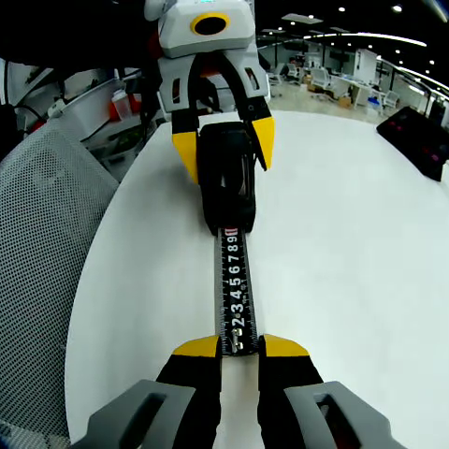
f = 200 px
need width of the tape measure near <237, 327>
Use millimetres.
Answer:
24
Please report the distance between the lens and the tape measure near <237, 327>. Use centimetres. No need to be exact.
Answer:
12
